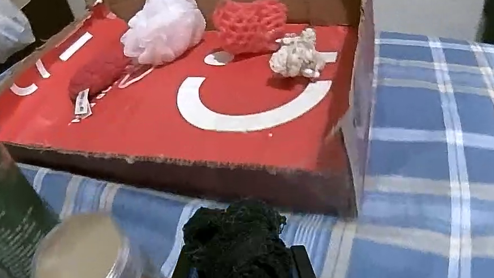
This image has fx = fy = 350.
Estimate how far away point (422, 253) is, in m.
0.157
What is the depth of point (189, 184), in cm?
20.1
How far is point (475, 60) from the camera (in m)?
0.271
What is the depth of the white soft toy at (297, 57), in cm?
28.1
